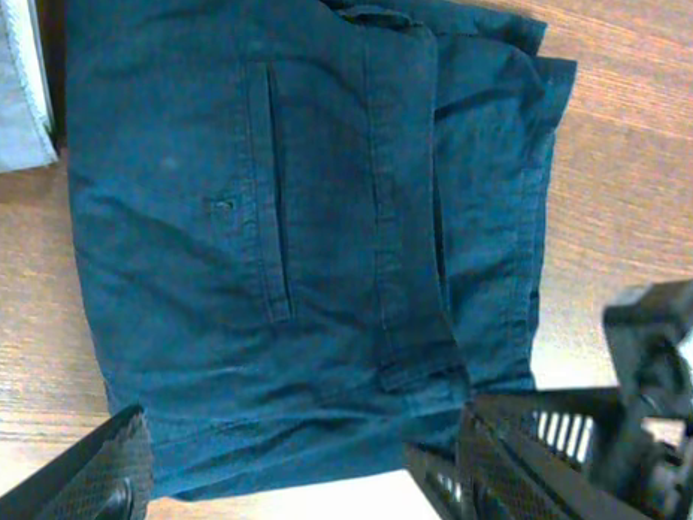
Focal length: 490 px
1. Where along the depth axis is the navy garment seen at (278, 212), counting from the camera? In cm, please.
~27.0 cm
2. Where along the depth axis is the surface at (29, 181), counting from the camera? In cm, please.
~25.9 cm
3. Where along the depth axis is the surface at (121, 434), counting from the camera? In cm, please.
~7.9 cm
4. Where along the depth axis is the surface at (666, 378), counting from the camera? In cm, please.
~16.3 cm
5. Where along the depth axis is the surface at (172, 326), counting from the camera? In cm, please.
~24.1 cm
